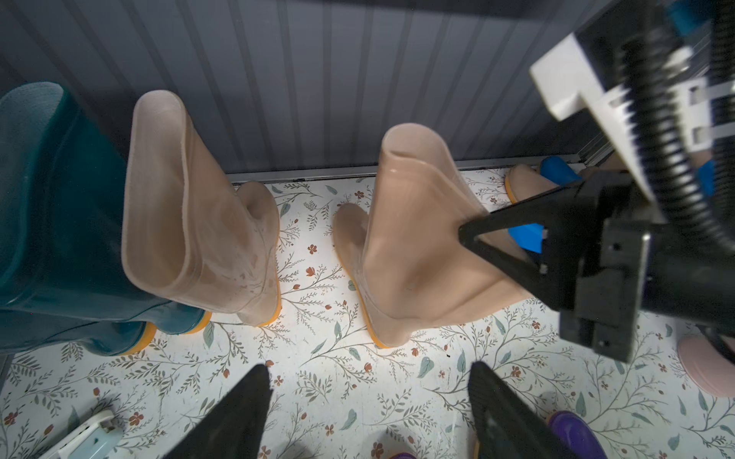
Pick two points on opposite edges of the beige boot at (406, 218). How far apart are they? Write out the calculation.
True size ≈ 16.9 cm
Endpoints: (380, 158), (454, 324)
Apparent size = √((454 - 380)² + (324 - 158)²) = 182 px
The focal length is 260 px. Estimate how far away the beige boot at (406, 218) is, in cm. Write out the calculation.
Depth = focal length · true size / apparent size = 260 · 16.9 / 182 = 24.1 cm
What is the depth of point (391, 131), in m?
0.21
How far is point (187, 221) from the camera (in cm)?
16.8
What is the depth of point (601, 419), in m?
0.40
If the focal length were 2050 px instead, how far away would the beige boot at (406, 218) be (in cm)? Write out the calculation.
Depth = focal length · true size / apparent size = 2050 · 16.9 / 182 = 190.4 cm
